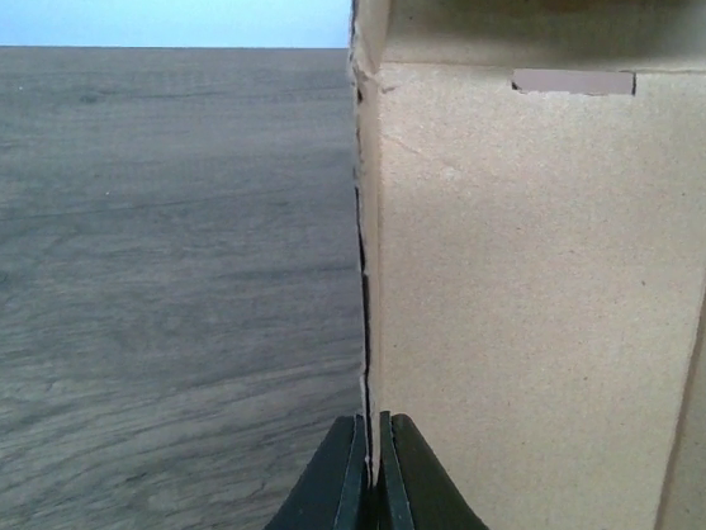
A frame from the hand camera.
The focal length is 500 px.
(1) What's the depth of the spot at column 308, row 145 in this frame?
A) 39 centimeters
B) 26 centimeters
Solution: A
(2) What depth would a depth sensor at the camera report for the spot at column 132, row 212?
A) 32 centimeters
B) 69 centimeters
Solution: A
(3) Check whether the distance from the camera to the spot at column 138, row 336 is below 10 centimeters.
A) Yes
B) No
Solution: B
(4) Which is more close to camera, the spot at column 99, row 236 or the spot at column 339, row 65?
A) the spot at column 99, row 236
B) the spot at column 339, row 65
Solution: A
(5) How far away from the viewer does the spot at column 218, row 129 sit?
A) 68 centimeters
B) 39 centimeters
C) 118 centimeters
Solution: B
(6) Estimate depth: the spot at column 137, row 500.
A) 21 centimeters
B) 81 centimeters
C) 41 centimeters
Solution: A
